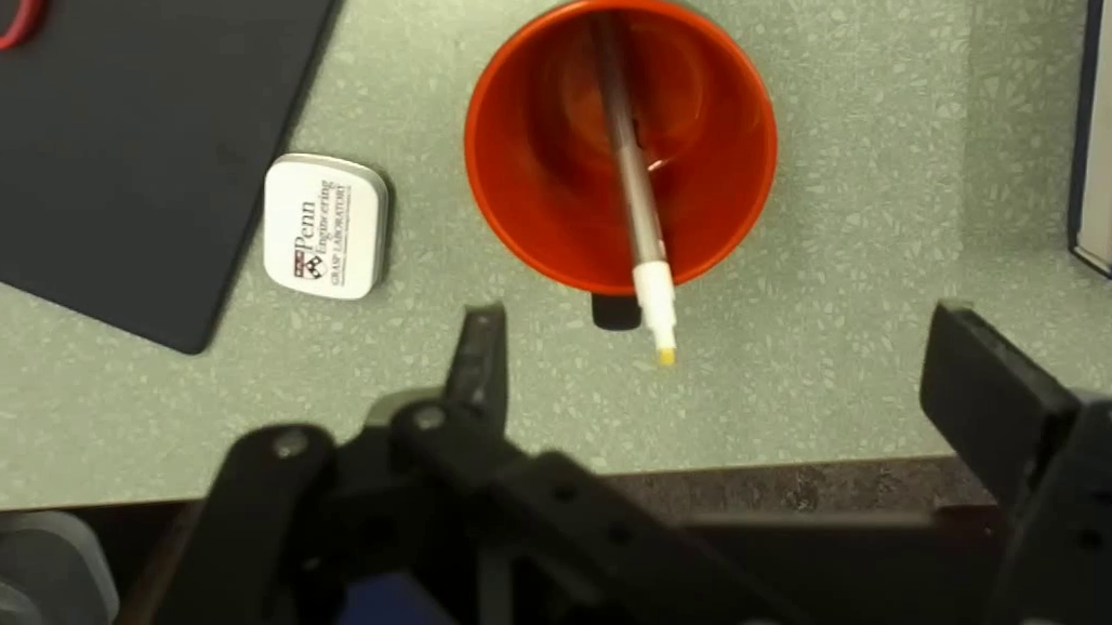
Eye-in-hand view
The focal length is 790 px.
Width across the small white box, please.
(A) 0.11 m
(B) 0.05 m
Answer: B
